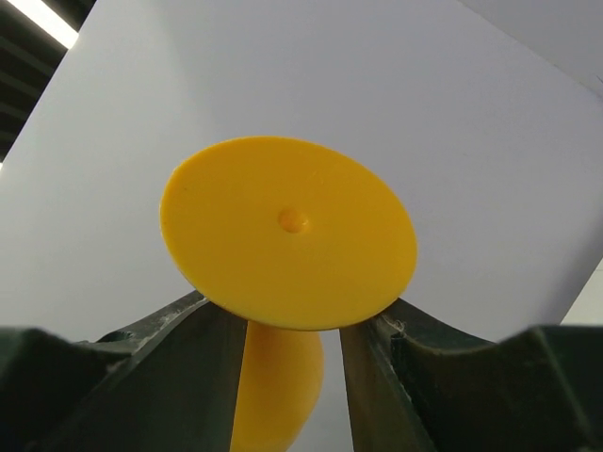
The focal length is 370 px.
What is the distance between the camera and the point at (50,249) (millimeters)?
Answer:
594 mm from the camera.
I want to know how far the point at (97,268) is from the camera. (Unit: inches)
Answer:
That's 23.5 in.
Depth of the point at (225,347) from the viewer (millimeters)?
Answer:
That's 99 mm.
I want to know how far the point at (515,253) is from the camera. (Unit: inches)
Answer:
It's roughly 25.3 in from the lens.
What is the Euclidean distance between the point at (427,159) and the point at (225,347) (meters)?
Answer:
Estimated: 0.587 m.
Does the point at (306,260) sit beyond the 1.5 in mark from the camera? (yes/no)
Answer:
yes
